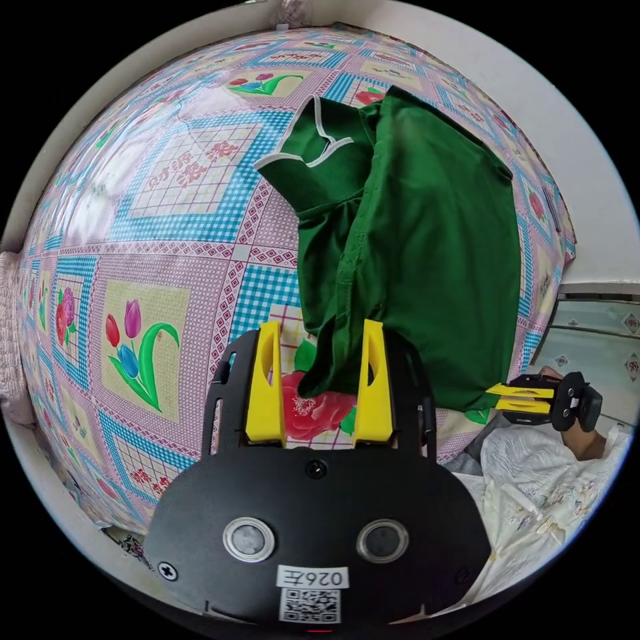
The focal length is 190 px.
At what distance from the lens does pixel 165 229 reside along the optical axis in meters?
0.168

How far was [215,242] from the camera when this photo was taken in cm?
17.8

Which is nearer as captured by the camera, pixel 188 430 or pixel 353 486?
pixel 353 486

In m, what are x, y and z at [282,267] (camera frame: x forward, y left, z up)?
(0.188, 0.042, 0.061)

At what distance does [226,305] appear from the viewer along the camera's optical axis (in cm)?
18.3

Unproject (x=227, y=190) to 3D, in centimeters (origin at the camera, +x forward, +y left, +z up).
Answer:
(17.5, 11.5, 16.4)

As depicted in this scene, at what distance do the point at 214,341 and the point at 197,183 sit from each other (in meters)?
0.208

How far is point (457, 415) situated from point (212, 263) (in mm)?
406

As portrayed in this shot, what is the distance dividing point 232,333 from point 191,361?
6.3 cm

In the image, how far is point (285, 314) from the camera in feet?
0.623

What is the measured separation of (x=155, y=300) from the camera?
17.2 centimetres

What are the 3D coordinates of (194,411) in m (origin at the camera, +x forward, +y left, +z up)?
(0.184, 0.158, -0.105)

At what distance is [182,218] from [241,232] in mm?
90

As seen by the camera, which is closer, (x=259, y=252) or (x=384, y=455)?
(x=384, y=455)

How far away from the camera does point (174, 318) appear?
0.176 m

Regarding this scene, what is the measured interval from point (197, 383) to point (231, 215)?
197 millimetres

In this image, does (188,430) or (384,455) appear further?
(188,430)

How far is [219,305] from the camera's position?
18.2 centimetres

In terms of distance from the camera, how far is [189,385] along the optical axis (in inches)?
7.15

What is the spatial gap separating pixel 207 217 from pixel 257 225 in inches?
2.69

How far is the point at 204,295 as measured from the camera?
0.179 metres
